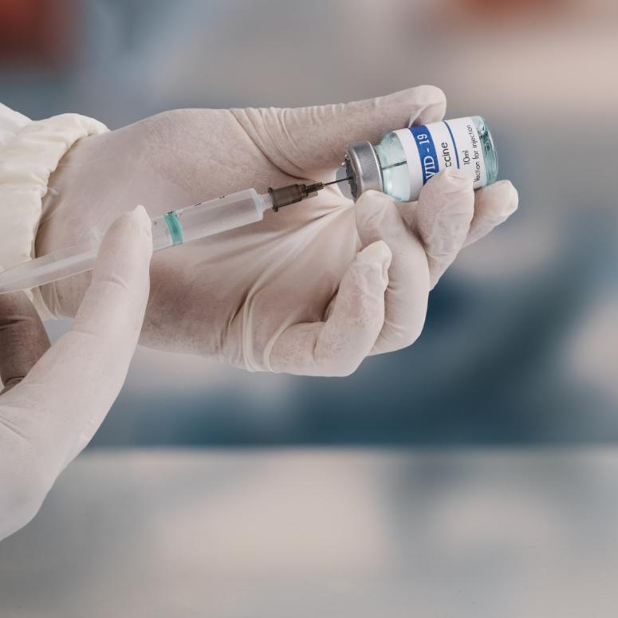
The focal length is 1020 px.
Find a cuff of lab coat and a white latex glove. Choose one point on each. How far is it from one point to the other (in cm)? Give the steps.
Cuff of lab coat: at (16, 220), depth ≈ 36.3 cm
White latex glove: at (277, 258), depth ≈ 39.7 cm
Offset across the image ≈ 9.3 cm
Depth offset = 39.7 - 36.3 = 3.4 cm
Distance = sqrt(offset across the image^2 + depth offset^2) = sqrt(9.3^2 + 3.4^2) = 9.9 cm
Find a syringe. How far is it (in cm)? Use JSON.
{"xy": [159, 233], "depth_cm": 34.1}
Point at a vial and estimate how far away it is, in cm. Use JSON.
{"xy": [420, 158], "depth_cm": 33.4}
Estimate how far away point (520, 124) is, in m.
0.53
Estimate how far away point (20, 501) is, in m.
0.28
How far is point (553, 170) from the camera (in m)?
0.53
